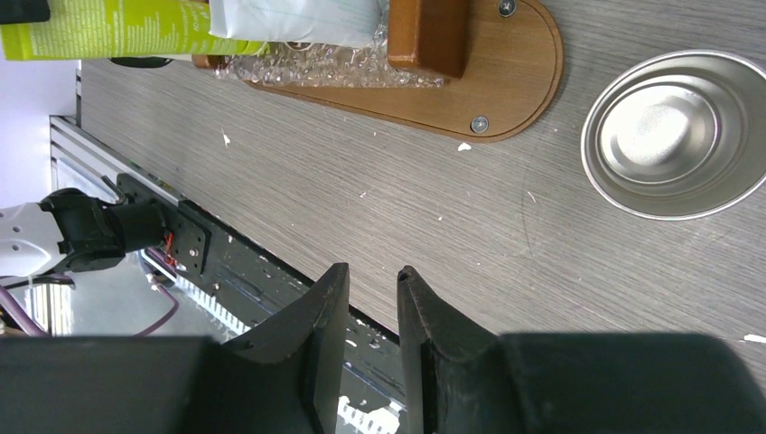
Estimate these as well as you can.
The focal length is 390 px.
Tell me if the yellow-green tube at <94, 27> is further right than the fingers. No
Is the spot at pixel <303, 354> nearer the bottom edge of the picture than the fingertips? Yes
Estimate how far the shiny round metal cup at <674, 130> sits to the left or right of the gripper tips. Right by 19 cm
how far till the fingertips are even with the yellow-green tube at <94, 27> Approximately 13 cm
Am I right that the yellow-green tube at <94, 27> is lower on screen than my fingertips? No
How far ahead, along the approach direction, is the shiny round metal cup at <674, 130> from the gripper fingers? Approximately 12 cm
